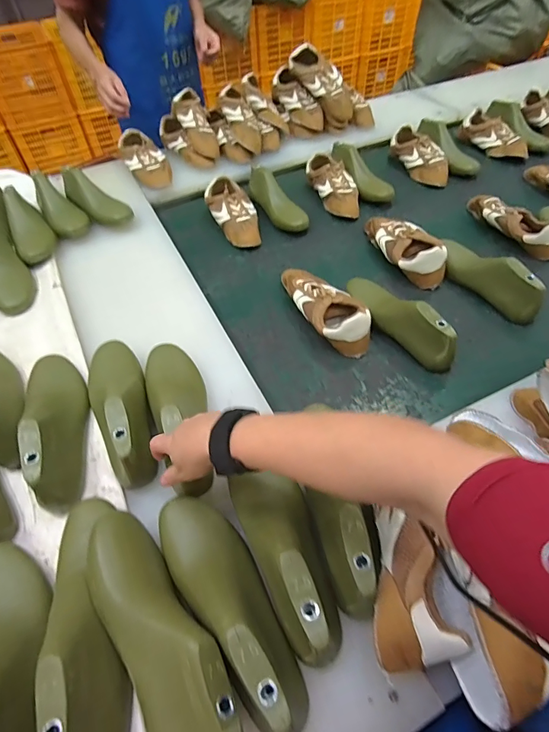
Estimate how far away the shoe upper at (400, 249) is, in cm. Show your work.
Opposite edges: (370, 218), (441, 283)
Real size ≈ 20.2 cm
Apparent size = sqrt((441 - 370)^2 + (283 - 218)^2) = 96 px
Focal length ≈ 400 px
Distance from the camera = focal length * real size / apparent size = 400 * 20.2 / 96 = 84.2 cm
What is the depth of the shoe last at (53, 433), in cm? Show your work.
Opposite edges: (57, 355), (48, 509)
Real size ≈ 20.9 cm
Apparent size = sqrt((57 - 48)^2 + (509 - 355)^2) = 154 px
Distance from the camera = focal length * real size / apparent size = 400 * 20.9 / 154 = 54.3 cm
